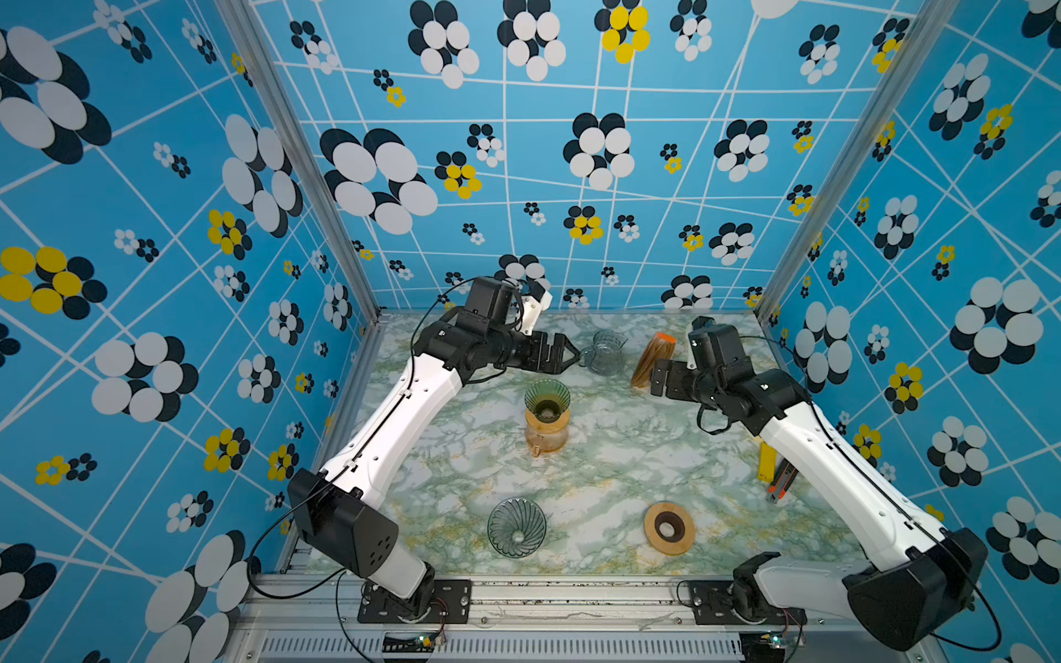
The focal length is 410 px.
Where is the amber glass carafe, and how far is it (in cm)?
(541, 436), 88.7 cm
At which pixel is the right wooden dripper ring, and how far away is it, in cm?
(668, 530), 83.5 cm
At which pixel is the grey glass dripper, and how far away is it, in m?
(516, 527), 0.822 m
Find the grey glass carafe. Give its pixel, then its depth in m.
(605, 357), 1.033 m
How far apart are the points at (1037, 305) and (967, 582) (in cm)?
43.6
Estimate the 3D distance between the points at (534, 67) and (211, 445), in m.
0.893
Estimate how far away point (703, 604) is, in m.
0.744
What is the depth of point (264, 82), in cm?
76.6
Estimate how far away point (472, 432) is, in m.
0.984
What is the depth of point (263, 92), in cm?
77.7
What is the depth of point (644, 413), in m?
1.012
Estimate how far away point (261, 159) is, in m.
0.789
